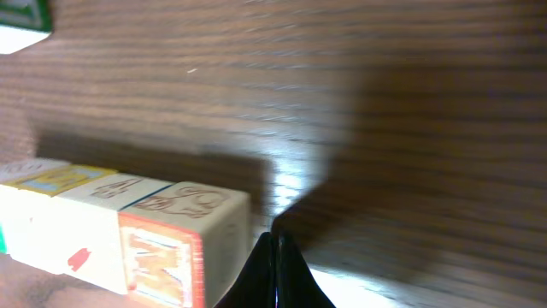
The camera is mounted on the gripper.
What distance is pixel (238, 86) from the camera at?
about 9.0 cm
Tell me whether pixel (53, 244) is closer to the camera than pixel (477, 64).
no
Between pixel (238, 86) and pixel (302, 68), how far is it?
about 2.2 cm
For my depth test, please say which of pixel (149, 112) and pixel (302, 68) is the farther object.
pixel (149, 112)
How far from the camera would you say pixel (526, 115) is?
about 6.5 cm
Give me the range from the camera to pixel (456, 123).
about 7.1 cm
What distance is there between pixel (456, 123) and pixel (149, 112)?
about 10.1 cm
